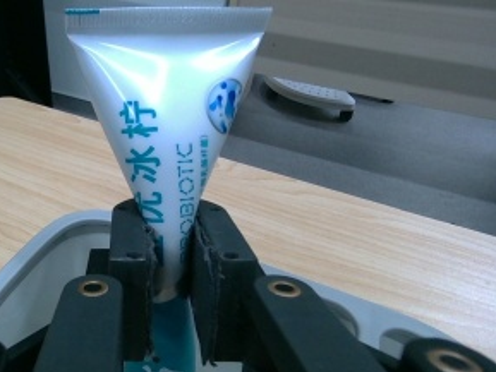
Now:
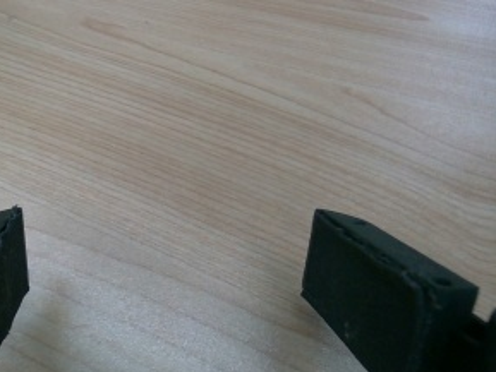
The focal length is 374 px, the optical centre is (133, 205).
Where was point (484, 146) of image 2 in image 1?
out of view
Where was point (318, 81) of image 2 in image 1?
out of view
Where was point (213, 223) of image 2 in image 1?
out of view
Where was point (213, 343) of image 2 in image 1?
out of view
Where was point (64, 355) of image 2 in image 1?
out of view
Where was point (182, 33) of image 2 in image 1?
out of view
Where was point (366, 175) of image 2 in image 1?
out of view
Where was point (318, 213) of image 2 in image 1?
on the gripper
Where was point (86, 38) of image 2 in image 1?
out of view
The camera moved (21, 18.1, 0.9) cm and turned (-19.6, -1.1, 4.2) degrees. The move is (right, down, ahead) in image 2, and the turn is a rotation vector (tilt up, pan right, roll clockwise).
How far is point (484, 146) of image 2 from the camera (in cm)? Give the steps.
Match in image 1: out of view, so can't triangulate
Depth by eye: about 13.1 cm
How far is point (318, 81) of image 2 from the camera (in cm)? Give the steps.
Match in image 1: out of view, so can't triangulate
Depth by eye: about 15.0 cm
